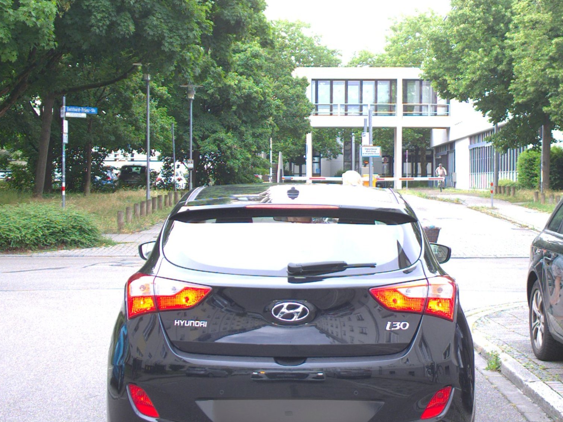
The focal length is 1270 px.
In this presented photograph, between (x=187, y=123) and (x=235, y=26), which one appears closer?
(x=235, y=26)

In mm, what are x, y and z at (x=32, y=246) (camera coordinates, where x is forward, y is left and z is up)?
(25540, 4973, -697)

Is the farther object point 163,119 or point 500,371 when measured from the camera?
point 163,119

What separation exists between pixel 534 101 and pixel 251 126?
16.8m

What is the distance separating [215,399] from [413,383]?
34.8 inches

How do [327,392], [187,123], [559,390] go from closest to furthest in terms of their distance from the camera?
[327,392] < [559,390] < [187,123]

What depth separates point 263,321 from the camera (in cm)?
566

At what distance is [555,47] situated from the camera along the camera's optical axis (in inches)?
1725

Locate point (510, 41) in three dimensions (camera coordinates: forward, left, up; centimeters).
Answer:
(4893, -882, 652)

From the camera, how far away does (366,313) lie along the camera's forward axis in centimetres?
567

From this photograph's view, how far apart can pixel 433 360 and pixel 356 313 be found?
0.39m

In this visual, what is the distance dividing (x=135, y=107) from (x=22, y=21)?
2046cm

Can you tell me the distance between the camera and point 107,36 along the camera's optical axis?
99.3ft

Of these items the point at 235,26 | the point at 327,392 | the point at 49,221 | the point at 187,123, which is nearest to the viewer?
the point at 327,392

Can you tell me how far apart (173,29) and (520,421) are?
24034mm

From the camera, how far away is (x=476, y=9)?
4890 cm

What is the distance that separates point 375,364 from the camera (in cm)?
569

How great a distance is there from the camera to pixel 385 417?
18.3 ft

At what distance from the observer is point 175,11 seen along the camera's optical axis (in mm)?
31334

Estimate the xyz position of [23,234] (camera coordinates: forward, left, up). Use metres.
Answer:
(25.35, 5.10, -0.46)

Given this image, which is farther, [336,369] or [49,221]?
[49,221]

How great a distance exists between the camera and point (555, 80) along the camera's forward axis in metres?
44.1

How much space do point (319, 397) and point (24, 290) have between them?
12.0m
